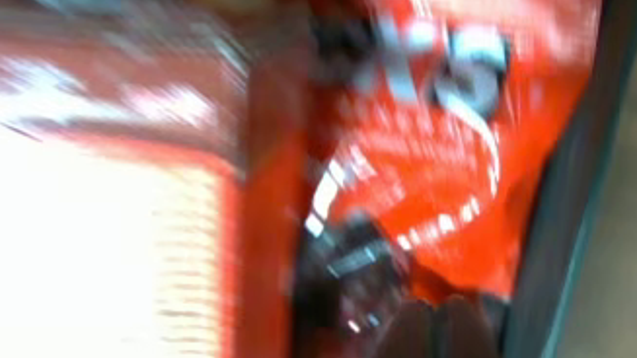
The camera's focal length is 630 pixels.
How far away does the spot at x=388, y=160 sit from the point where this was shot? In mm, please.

About 168 mm from the camera.

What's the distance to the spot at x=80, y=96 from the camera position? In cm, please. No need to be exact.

14 cm from the camera.

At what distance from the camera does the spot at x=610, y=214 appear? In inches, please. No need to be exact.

That's 8 in.

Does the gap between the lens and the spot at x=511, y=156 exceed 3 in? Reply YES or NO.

YES

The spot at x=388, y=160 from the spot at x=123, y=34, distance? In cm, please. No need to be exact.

My estimate is 7 cm.

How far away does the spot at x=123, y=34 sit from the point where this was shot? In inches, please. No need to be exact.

Looks like 5 in.

